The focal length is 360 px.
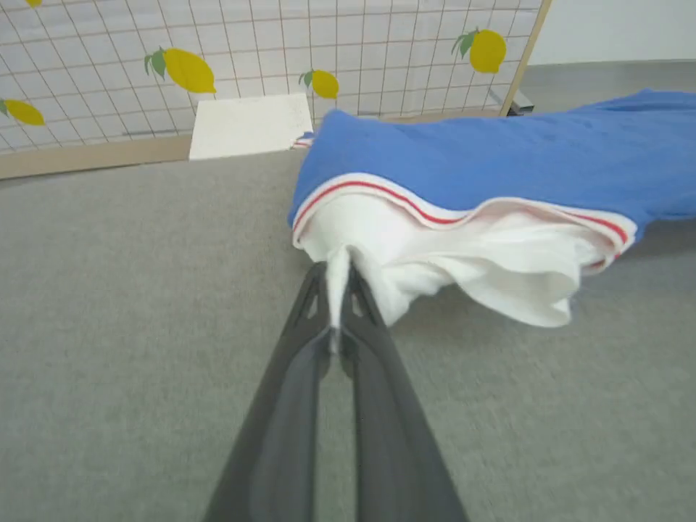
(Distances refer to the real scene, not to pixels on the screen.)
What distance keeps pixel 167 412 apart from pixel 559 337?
183mm

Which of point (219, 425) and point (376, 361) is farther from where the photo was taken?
point (219, 425)

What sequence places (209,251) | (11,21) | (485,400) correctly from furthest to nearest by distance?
(11,21) > (209,251) > (485,400)

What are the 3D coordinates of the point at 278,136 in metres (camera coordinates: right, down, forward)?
(-0.127, -0.227, 0.624)

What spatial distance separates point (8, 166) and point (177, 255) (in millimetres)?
863

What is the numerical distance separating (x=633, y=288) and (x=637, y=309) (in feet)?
0.04

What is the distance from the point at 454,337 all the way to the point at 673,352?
10.3 centimetres

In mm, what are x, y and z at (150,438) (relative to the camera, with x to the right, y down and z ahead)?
(-83, 75, 143)

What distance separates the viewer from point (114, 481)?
13.4 cm

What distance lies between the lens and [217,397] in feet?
0.50

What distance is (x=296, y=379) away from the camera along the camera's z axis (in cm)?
7.0

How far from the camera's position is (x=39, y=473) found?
13.3 cm

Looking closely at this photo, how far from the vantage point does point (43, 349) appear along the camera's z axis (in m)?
0.16

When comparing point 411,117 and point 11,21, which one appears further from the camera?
point 411,117

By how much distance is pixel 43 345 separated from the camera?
0.17 meters

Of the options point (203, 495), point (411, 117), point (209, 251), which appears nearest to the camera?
point (203, 495)

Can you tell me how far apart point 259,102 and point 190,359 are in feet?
2.13

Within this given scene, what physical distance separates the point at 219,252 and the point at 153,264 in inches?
1.51

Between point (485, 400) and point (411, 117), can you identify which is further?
point (411, 117)

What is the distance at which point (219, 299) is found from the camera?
0.18 metres

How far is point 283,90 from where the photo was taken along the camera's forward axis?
0.70 meters

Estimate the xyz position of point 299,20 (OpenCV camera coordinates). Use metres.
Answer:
(-0.086, -0.427, 0.599)

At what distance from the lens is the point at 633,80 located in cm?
105.2
